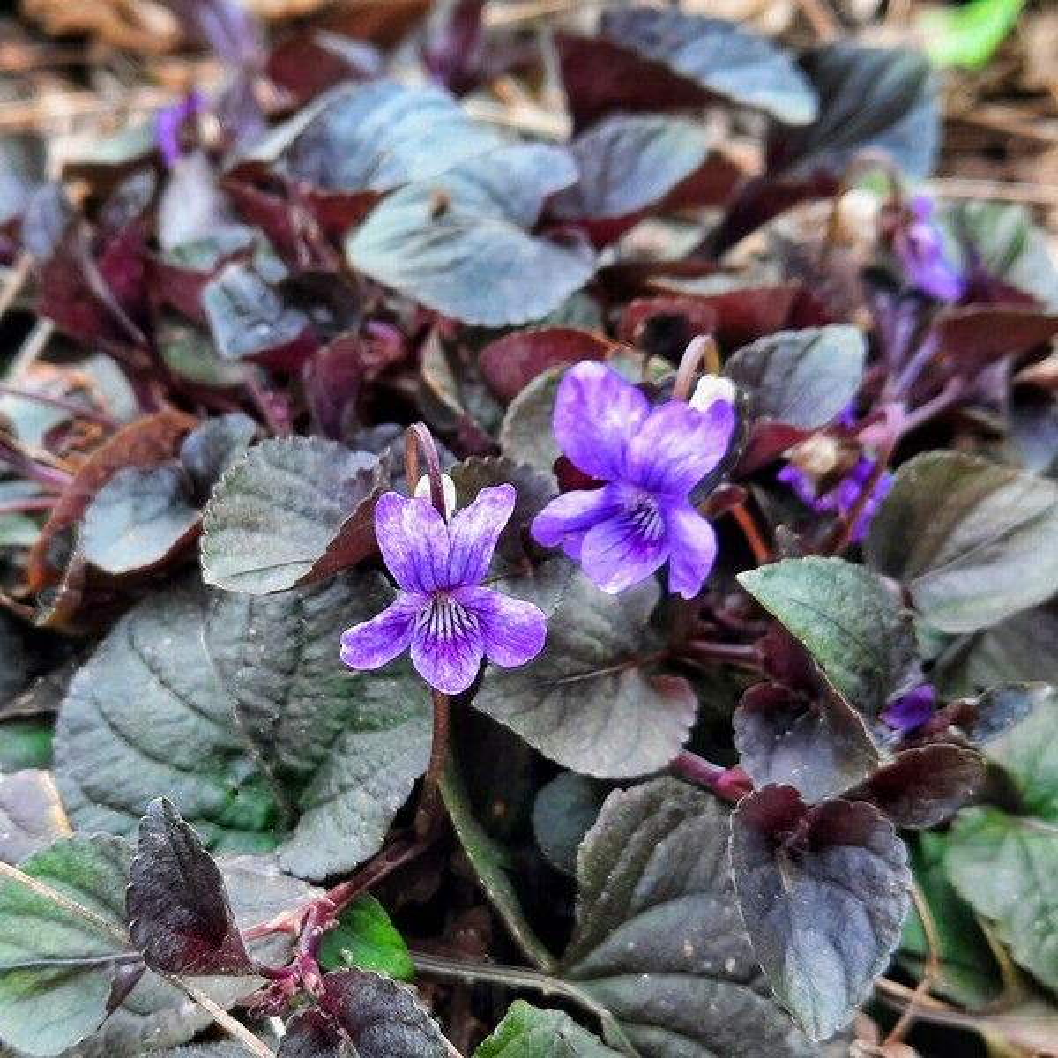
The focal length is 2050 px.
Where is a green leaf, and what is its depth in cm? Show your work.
Position in the image: (323, 716)
Endpoints: (281, 593), (369, 854)
Size in pixels = √((369 − 281)² + (854 − 593)²) = 275 px
Physical size ≈ 2.5 cm
Distance from the camera = focal length × physical size / size in pixels = 2050 × 2.5 / 275 = 18.6 cm
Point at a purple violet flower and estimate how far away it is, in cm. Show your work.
Position in the image: (633, 482)
Endpoints: (614, 371), (646, 577)
Size in pixels = √((646 − 614)² + (577 − 371)²) = 208 px
Physical size ≈ 1.8 cm
Distance from the camera = focal length × physical size / size in pixels = 2050 × 1.8 / 208 = 17.7 cm
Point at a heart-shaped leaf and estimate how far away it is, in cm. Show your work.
Position in the image: (679, 67)
Endpoints: (559, 55), (804, 78)
Size in pixels = √((804 − 559)² + (78 − 55)²) = 246 px
Physical size ≈ 3.1 cm
Distance from the camera = focal length × physical size / size in pixels = 2050 × 3.1 / 246 = 25.8 cm
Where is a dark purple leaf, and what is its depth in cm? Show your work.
Position in the image: (819, 900)
Endpoints: (796, 790), (841, 1027)
Size in pixels = √((841 − 796)² + (1027 − 790)²) = 241 px
Physical size ≈ 2.1 cm
Distance from the camera = focal length × physical size / size in pixels = 2050 × 2.1 / 241 = 17.9 cm
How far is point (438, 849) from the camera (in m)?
0.198
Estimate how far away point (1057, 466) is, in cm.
23.0
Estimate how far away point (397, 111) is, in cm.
23.1
